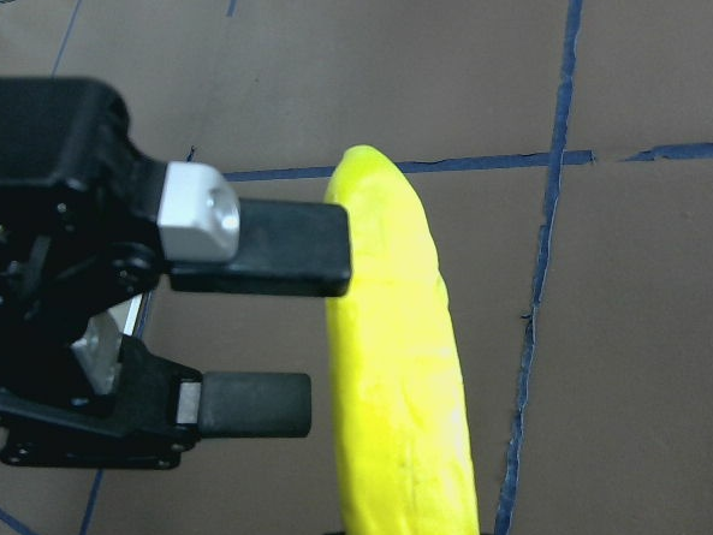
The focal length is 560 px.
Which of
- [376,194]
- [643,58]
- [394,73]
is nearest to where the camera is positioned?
[376,194]

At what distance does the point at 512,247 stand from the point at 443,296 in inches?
9.58

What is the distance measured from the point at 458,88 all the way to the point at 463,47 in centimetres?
3.8

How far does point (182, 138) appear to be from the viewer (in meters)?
0.632

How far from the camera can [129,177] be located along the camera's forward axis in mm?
123

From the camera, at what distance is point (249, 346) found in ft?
1.598

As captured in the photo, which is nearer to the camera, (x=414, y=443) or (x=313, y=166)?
(x=414, y=443)

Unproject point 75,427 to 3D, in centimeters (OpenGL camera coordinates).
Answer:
(-8.6, -4.9, -16.9)

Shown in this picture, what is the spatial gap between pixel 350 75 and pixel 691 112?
285 mm

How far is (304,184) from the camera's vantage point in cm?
50.6

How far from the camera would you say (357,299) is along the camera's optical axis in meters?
0.145

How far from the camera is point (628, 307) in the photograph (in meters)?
0.330

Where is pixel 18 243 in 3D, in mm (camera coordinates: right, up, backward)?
(-77, 5, -127)

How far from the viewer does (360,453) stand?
0.133m

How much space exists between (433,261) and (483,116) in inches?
11.81

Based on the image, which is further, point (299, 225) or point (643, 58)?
point (643, 58)

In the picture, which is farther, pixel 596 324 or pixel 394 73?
pixel 394 73

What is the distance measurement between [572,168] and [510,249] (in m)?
0.067

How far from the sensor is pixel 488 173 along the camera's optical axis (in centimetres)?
40.6

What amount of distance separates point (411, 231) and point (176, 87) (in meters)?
0.601

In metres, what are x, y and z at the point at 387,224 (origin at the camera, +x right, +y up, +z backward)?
(0.009, 0.012, -0.156)

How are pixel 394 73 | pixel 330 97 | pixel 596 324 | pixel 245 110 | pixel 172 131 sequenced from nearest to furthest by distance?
1. pixel 596 324
2. pixel 394 73
3. pixel 330 97
4. pixel 245 110
5. pixel 172 131

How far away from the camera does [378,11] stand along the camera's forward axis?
51.6 centimetres
